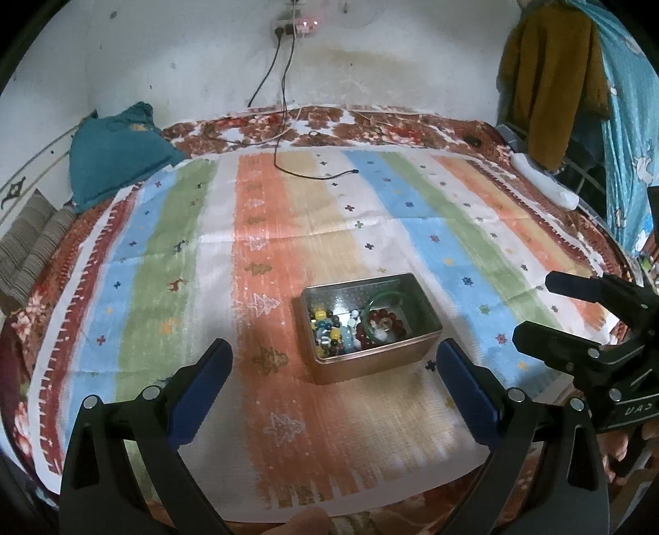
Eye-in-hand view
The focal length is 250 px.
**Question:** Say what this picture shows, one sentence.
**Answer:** A metal tin holding beads and bracelet-like items sits on a striped, star-patterned cloth, with black gripper jaws in the foreground.

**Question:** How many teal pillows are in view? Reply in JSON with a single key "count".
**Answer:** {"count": 1}

**Question:** Figure out whether the striped cloth at (264,231) or the tin at (416,350) is nearer the camera. Reply in plain English.
**Answer:** Looks like the tin.

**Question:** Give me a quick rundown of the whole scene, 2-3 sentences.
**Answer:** A multicoloured striped cloth is spread over a floral-patterned cover, with an open container of beads on it and a black cable lying at the far edge. Cushions sit on the left, and a brown garment hangs beside a light blue fabric on the right. Black grippers reach in from the bottom and right, against a worn white wall.

**Question:** does the camera sit more than 1000 millimeters from the surface at (429,182)
**Answer:** Nope

**Question:** Okay, the surface at (497,236) versus the surface at (372,180): which one's closer to the camera? Reply in plain English.
**Answer:** Going with the surface at (497,236).

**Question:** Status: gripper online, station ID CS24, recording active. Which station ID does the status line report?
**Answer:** The station ID is CS24.

